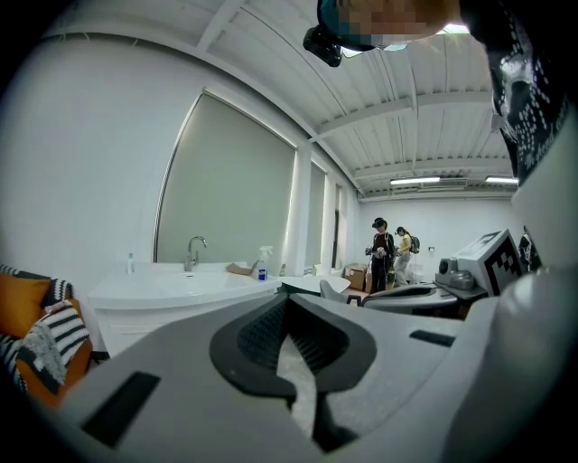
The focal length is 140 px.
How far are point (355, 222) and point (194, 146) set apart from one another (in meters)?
3.813

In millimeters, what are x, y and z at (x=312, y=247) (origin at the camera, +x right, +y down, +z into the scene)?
(453, 333, 2378)

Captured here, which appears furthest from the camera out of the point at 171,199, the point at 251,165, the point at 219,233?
the point at 251,165

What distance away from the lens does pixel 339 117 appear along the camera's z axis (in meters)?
1.635

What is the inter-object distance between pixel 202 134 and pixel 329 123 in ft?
5.857

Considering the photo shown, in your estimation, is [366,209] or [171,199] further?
[366,209]

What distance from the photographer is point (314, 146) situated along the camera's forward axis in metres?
2.164

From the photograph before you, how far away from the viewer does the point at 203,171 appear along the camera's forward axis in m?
1.098

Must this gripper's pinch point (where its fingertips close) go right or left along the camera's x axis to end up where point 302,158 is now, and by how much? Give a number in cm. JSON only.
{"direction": "right", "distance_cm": 23.8}

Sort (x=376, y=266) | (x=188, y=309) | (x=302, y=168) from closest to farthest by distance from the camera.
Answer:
(x=188, y=309), (x=302, y=168), (x=376, y=266)

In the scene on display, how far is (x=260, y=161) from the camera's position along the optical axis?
5.165 feet

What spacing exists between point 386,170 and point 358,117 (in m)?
1.695

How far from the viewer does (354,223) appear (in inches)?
137.84

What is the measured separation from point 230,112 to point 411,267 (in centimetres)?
474.1

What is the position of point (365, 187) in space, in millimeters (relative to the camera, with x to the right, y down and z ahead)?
(2327, -1214, 3601)

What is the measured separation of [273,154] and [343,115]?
123.2 cm

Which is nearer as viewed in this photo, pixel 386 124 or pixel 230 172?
pixel 230 172

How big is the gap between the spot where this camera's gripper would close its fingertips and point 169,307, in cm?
67.9

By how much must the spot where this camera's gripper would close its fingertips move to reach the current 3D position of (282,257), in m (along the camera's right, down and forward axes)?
(-0.069, 0.349, 1.772)

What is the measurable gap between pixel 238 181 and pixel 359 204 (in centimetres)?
372.9

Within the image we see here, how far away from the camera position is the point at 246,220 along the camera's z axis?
1456 millimetres

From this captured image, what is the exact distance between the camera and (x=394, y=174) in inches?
96.92

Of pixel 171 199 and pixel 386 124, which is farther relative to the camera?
pixel 386 124

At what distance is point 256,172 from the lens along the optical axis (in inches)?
60.44

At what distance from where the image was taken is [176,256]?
3.105 feet

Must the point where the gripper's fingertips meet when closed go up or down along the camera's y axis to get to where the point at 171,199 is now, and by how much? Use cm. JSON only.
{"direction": "up", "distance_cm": 29.5}

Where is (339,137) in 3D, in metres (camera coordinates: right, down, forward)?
(0.947, -1.638, 2.095)
